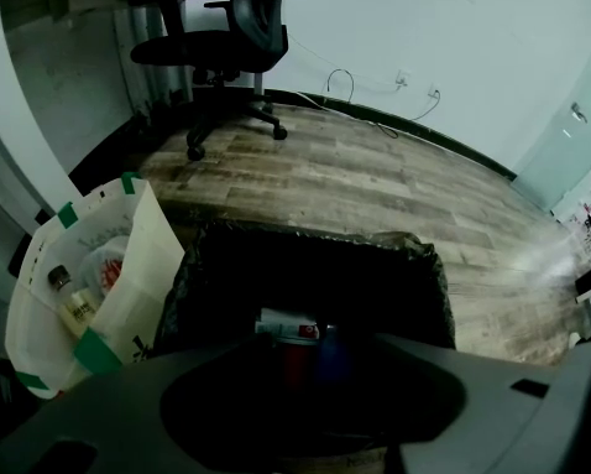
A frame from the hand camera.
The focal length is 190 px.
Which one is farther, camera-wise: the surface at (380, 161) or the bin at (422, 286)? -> surface at (380, 161)
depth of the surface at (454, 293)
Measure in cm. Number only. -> 46.7
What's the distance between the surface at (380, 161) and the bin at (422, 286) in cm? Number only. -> 84.3
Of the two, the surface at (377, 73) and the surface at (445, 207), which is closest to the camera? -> surface at (445, 207)
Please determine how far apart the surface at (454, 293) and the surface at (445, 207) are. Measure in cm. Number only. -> 45.5
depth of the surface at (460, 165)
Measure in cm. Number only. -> 104.7
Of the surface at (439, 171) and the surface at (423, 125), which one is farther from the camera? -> surface at (423, 125)
